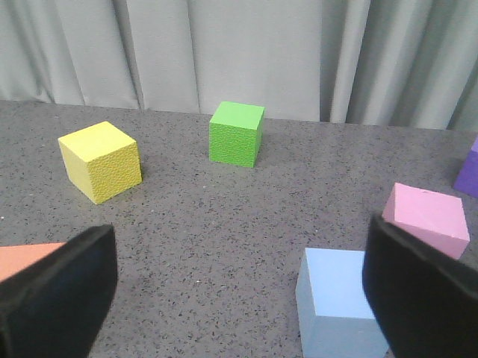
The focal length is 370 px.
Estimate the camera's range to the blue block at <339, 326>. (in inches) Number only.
10.2

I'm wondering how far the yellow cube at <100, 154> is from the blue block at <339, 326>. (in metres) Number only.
0.281

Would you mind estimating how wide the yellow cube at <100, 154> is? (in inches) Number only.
3.4

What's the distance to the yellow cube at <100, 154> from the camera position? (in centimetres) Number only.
38.8

